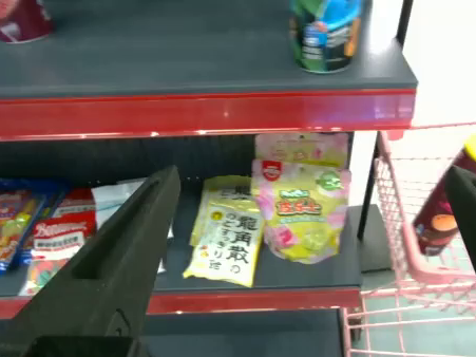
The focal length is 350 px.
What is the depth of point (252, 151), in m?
0.78
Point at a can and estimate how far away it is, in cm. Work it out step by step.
Position in the image: (325, 19)
Endpoints: (290, 36), (358, 36)
Span in pixels = 358 − 290 = 68 px
Real span ≈ 6.6 cm
Depth = focal length × real span ÷ span in pixels = 350 × 6.6 ÷ 68 = 34.0 cm
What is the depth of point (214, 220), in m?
0.72
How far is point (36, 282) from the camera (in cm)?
66.2
